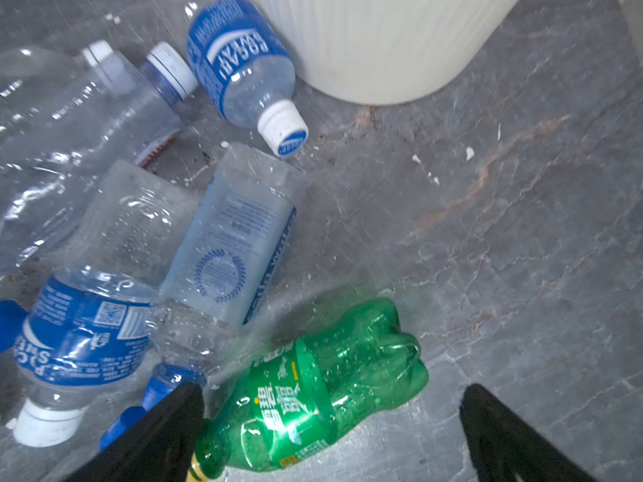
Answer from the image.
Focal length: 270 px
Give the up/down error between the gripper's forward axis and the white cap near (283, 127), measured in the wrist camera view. 70 millimetres up
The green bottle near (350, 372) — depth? 151 millimetres
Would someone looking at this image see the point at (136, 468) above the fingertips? no
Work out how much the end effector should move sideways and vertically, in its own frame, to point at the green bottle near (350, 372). 12 millimetres right / 42 millimetres down
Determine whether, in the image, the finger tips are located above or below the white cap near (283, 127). below
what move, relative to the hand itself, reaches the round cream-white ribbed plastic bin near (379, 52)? 34 millimetres right / 112 millimetres up / 149 millimetres forward
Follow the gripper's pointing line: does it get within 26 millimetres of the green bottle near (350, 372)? no
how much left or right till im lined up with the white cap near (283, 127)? 30 millimetres left
